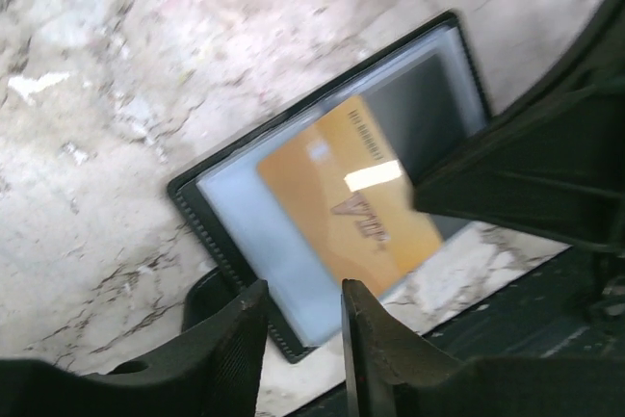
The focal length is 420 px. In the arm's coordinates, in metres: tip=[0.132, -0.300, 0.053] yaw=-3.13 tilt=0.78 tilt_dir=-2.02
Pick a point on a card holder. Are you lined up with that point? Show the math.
Card holder: pixel (235, 272)
Where the gripper would land if it went straight down: (273, 263)
Error right in the image ≈ -0.016 m
Error up in the image ≈ -0.003 m
Image right, in the arm's axes = (cos(yaw), sin(yaw)) = (cos(-3.13), sin(-3.13)) = (-1.000, -0.012)
Image up, in the arm's axes = (-sin(yaw), cos(yaw)) = (0.012, -1.000)
Move = error right * image right + error up * image up = -0.016 * (-1.000, -0.012) + (-0.003) * (0.012, -1.000) = (0.016, 0.003) m
Target = tip + move = (0.132, -0.300) + (0.016, 0.003) = (0.148, -0.297) m
Length of the move = sqrt(0.016^2 + 0.003^2) = 0.016 m
Lined up (within 0.02 m)? 0.016 < 0.02, so yes
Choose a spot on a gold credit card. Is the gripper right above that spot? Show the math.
Gold credit card: pixel (334, 177)
Where the gripper would land if it went straight down: (273, 263)
Error right in the image ≈ 0.027 m
Error up in the image ≈ 0.037 m
Image right, in the arm's axes = (cos(yaw), sin(yaw)) = (cos(-3.13), sin(-3.13)) = (-1.000, -0.012)
Image up, in the arm's axes = (-sin(yaw), cos(yaw)) = (0.012, -1.000)
Move = error right * image right + error up * image up = 0.027 * (-1.000, -0.012) + 0.037 * (0.012, -1.000) = (-0.027, -0.037) m
Target = tip + move = (0.132, -0.300) + (-0.027, -0.037) = (0.105, -0.337) m
Length of the move = sqrt((-0.027)^2 + (-0.037)^2) = 0.046 m
Lined up (within 0.02 m)? 0.046 >= 0.02, so no
